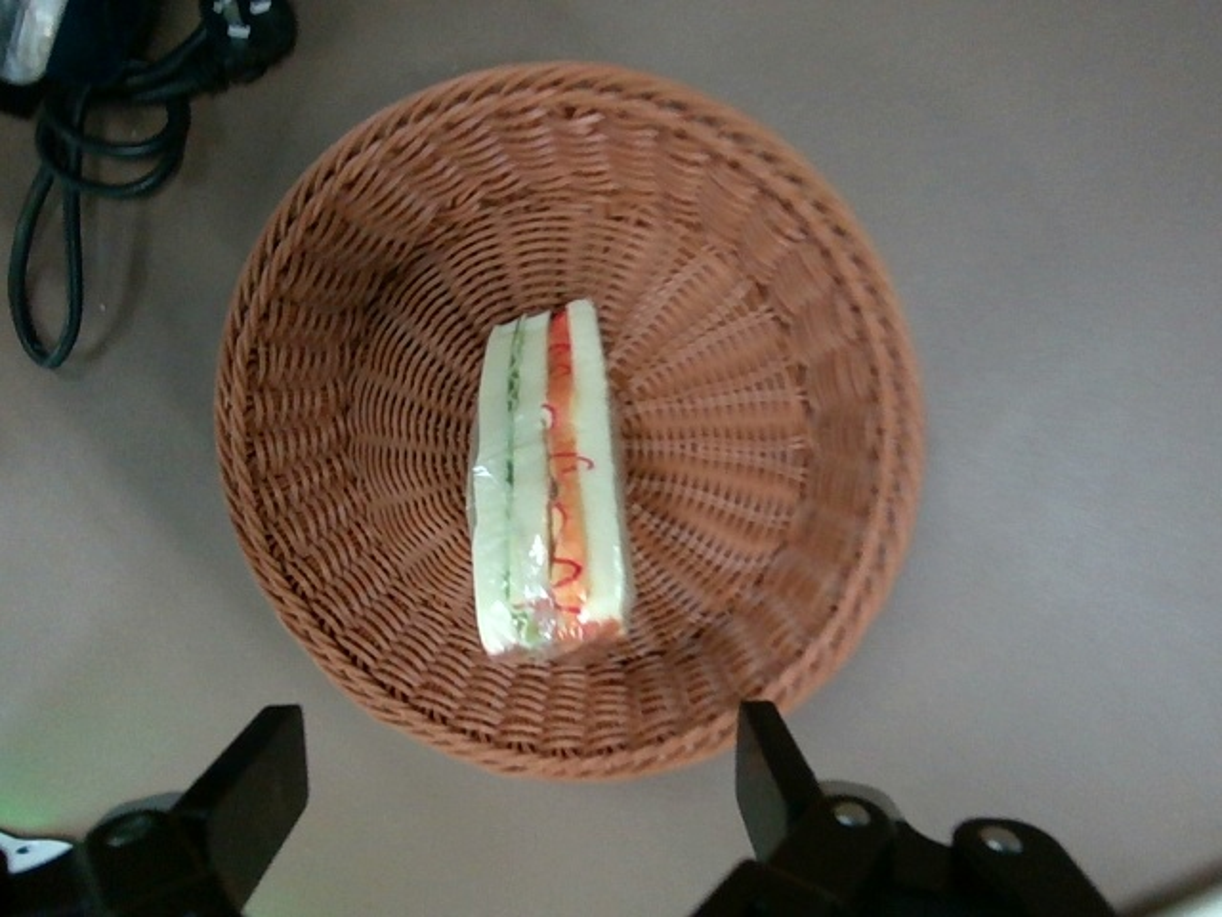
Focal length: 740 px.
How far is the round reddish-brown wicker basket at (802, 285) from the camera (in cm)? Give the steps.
Real span ≈ 28.8 cm
Edge pixels: (275, 603), (861, 236)
Span in pixels = √((861 − 275)² + (603 − 236)²) = 691 px
Distance = focal length × real span ÷ span in pixels = 740 × 28.8 ÷ 691 = 30.8 cm
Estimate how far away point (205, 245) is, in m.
0.37
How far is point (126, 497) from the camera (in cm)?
40.7
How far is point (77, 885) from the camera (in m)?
0.09
